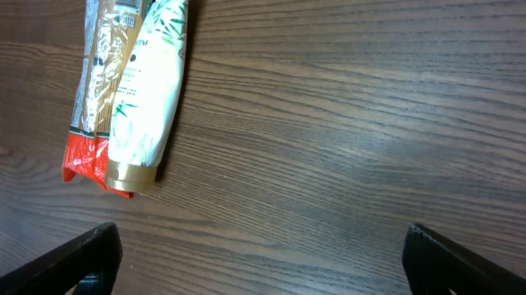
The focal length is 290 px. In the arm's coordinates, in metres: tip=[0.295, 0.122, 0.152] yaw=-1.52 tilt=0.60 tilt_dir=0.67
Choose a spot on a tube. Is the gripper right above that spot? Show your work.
Tube: at (149, 86)
Where the gripper would land: (333, 182)
Error right in the image ≈ -0.171 m
Error up in the image ≈ 0.089 m
Image right, in the arm's axes = (cos(yaw), sin(yaw)) = (cos(-1.52), sin(-1.52)) = (0.051, -0.999)
Image up, in the arm's axes = (-sin(yaw), cos(yaw)) = (0.999, 0.051)
Move = error right × image right + error up × image up = -0.171 × (0.051, -0.999) + 0.089 × (0.999, 0.051) = (0.080, 0.175) m
New position = tip + move = (0.295, 0.122) + (0.080, 0.175) = (0.375, 0.297) m
Length of the move = √(0.080² + 0.175²) = 0.192 m
Lined up (within 0.02 m)? 0.192 ≥ 0.02, so no
